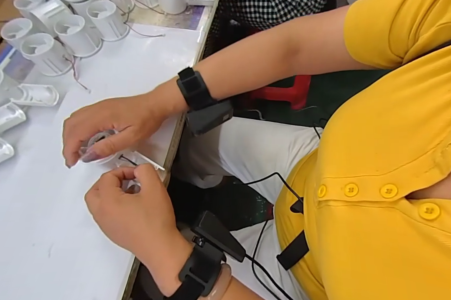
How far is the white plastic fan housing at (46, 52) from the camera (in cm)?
40.7
